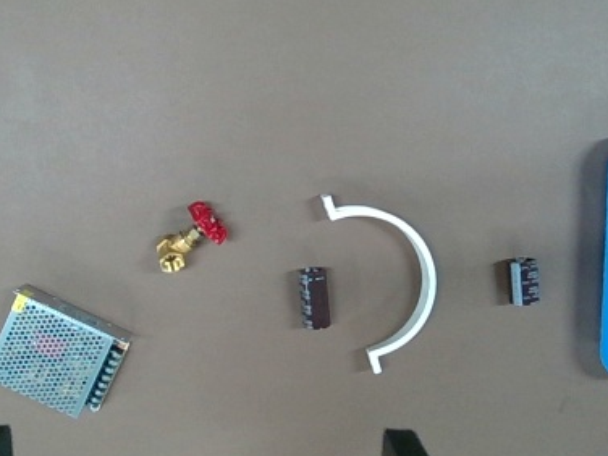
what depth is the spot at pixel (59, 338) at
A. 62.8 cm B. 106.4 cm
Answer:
A
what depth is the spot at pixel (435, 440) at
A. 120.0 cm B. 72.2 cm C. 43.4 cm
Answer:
B
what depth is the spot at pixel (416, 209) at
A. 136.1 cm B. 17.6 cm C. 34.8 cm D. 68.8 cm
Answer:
D
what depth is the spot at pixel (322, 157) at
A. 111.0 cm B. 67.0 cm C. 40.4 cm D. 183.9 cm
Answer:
B
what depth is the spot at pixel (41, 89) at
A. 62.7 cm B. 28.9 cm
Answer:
A
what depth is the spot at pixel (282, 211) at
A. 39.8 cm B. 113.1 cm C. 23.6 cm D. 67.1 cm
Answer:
D
